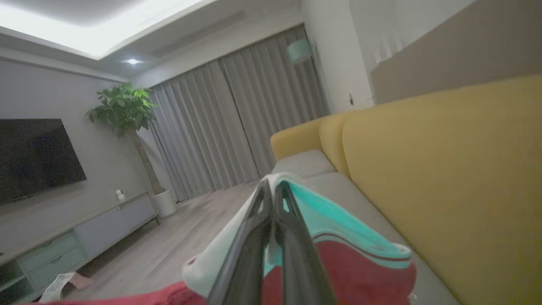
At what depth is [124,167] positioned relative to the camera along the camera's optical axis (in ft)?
9.765

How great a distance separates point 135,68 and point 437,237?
436.1cm

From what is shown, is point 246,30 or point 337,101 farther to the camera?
point 246,30

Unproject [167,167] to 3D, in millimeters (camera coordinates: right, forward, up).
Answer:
(-1891, 3776, 31)

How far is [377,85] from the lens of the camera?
4.172 feet

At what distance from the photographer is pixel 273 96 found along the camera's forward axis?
3.406 meters

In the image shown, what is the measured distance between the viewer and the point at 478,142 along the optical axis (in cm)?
30.0

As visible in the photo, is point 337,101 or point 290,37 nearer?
point 337,101

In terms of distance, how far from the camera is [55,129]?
2158mm

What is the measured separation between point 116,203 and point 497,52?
3035 millimetres

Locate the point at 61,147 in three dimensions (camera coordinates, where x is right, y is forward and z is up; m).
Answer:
(-2.260, 2.166, 0.238)

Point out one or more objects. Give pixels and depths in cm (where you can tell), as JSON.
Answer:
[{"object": "dark screen", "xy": [34, 156]}, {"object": "potted plant", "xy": [123, 110], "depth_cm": 284.6}]

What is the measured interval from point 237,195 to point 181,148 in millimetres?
1500

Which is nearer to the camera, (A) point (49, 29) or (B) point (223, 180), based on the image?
(A) point (49, 29)

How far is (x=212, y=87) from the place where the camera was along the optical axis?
3.432m

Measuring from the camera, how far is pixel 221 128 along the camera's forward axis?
356.5cm

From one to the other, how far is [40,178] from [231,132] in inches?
93.55

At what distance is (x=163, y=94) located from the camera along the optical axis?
3.525m
